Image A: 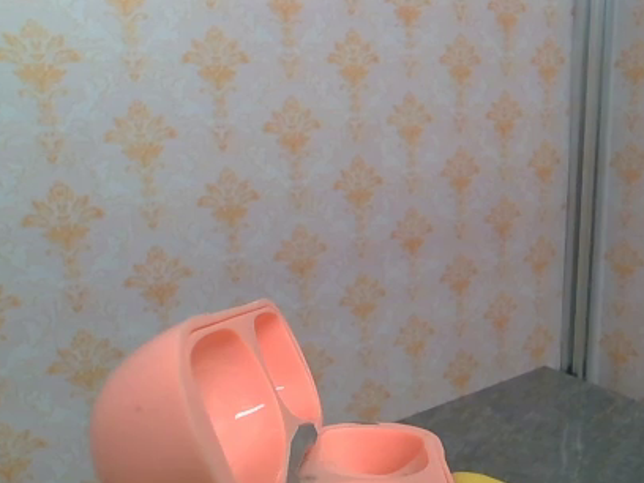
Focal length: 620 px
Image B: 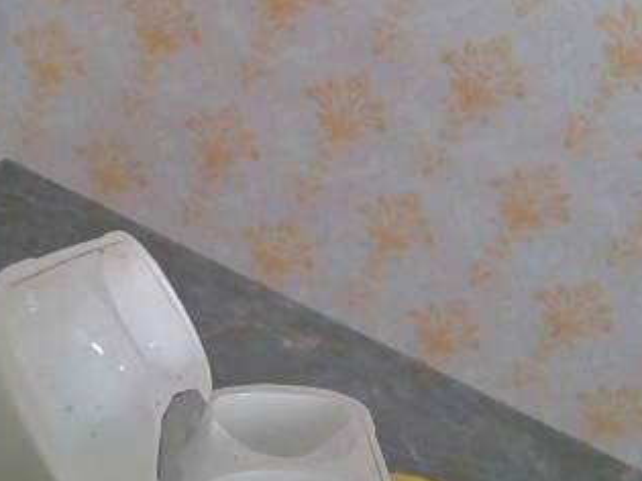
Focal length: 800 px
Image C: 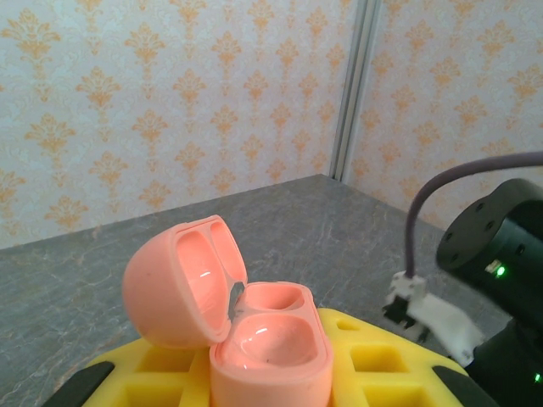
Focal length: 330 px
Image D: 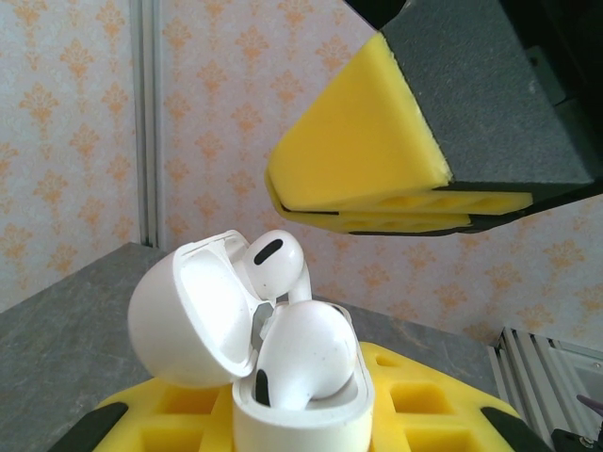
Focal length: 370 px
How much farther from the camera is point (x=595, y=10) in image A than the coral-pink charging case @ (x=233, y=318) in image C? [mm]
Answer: 685 millimetres.
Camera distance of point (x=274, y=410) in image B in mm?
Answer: 94 millimetres.
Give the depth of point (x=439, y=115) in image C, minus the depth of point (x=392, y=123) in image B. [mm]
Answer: 114 millimetres.
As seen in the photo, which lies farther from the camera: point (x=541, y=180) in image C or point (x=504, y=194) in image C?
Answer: Point (x=541, y=180) in image C.
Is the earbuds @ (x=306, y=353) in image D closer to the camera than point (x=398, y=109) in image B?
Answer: Yes.
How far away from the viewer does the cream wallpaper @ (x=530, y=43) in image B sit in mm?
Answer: 519 millimetres.
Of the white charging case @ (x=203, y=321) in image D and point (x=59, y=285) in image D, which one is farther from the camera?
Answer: Point (x=59, y=285) in image D.
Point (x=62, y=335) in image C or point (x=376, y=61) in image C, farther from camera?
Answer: Point (x=376, y=61) in image C.
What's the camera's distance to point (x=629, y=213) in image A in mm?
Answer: 774 millimetres.
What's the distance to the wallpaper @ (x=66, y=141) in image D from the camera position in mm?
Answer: 573 millimetres.
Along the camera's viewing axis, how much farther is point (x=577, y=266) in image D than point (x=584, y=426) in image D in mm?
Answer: 108 millimetres.
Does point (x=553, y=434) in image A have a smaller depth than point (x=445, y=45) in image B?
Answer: No.
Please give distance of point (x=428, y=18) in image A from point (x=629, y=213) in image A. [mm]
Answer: 360 millimetres.
